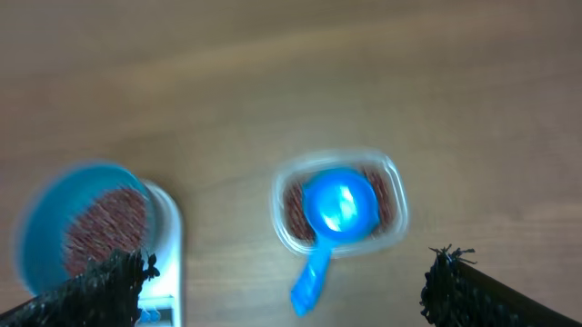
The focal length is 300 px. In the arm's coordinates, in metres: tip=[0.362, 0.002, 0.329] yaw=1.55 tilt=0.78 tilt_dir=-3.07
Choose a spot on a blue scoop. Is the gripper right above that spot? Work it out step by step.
Blue scoop: pixel (340, 201)
Spot straight below the gripper: (310, 268)
Error right in the image ≈ 0.038 m
Error up in the image ≈ 0.079 m
Image right, in the arm's axes = (cos(yaw), sin(yaw)) = (cos(1.55), sin(1.55)) = (0.021, 1.000)
Image up, in the arm's axes = (-sin(yaw), cos(yaw)) = (-1.000, 0.021)
Move = error right × image right + error up × image up = 0.038 × (0.021, 1.000) + 0.079 × (-1.000, 0.021) = (-0.078, 0.040) m
New position = tip + move = (0.362, 0.002) + (-0.078, 0.040) = (0.284, 0.042) m
Distance to move = √((-0.078)² + 0.040²) = 0.088 m
Lined up (within 0.02 m)? 0.088 ≥ 0.02, so no
